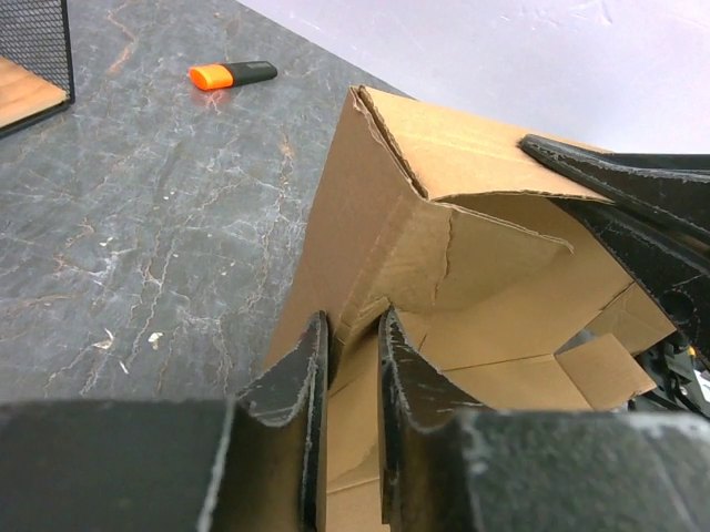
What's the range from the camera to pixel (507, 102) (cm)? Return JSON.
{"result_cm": 62.2}
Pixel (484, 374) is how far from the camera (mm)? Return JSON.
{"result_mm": 288}
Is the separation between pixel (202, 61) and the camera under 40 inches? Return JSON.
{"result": true}
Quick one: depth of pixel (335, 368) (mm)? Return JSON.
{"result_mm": 140}
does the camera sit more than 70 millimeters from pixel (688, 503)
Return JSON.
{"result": false}
